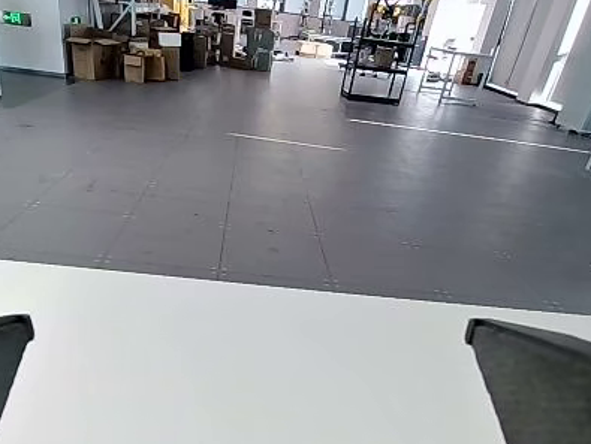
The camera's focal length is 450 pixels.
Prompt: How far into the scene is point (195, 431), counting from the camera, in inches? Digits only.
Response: 10.1

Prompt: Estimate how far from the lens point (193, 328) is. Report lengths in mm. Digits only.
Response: 354

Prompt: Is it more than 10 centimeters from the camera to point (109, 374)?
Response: yes

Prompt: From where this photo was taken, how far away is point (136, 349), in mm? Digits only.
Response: 318

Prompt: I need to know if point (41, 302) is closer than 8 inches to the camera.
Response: no

